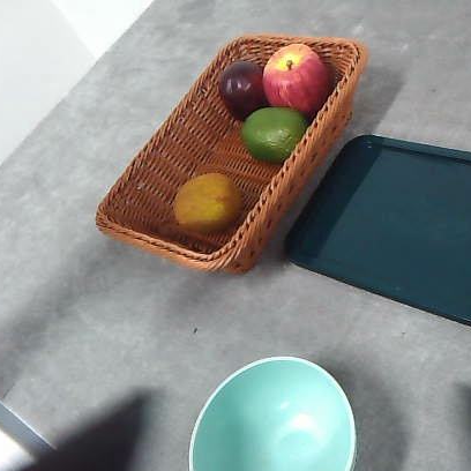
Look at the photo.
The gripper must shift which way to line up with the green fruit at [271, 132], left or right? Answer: Left, judging by the image.
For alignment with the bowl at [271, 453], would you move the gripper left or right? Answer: Looks like left.
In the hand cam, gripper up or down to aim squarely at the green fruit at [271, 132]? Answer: Camera frame says up.
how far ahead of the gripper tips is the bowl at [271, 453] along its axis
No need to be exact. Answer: 22 cm in the pointing direction.
